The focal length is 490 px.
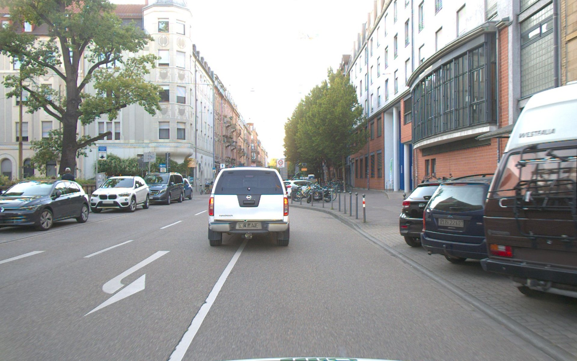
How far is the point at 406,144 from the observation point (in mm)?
37564

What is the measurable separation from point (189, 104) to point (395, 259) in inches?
1786

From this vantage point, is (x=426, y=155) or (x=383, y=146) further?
(x=383, y=146)

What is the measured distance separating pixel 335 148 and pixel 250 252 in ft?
123

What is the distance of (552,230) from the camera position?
17.0 feet

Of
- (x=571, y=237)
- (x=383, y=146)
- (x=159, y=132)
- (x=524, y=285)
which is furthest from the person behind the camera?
(x=159, y=132)

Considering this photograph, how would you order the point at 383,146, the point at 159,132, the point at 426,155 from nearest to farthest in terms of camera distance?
the point at 426,155 < the point at 383,146 < the point at 159,132

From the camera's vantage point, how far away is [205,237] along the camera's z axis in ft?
42.8

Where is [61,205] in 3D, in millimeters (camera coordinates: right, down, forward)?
(-7257, 847, 15188)

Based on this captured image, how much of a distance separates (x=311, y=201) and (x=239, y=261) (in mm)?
21695

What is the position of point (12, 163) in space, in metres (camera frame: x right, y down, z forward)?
(-29.79, -1.40, 51.42)

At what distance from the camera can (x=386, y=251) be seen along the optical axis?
35.2ft

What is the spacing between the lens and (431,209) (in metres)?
8.22

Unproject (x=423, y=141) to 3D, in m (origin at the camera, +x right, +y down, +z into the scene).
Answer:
(7.75, -2.05, 28.94)

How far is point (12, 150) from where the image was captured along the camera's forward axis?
5117cm

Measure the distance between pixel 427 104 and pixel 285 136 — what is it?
143ft

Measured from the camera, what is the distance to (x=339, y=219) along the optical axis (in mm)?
19846

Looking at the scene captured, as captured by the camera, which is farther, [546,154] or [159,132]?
[159,132]

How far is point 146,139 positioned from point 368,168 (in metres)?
23.8

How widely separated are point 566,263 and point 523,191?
83cm

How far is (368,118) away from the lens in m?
50.8

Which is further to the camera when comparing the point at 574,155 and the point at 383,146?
the point at 383,146

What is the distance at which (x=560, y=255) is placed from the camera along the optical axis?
16.9ft
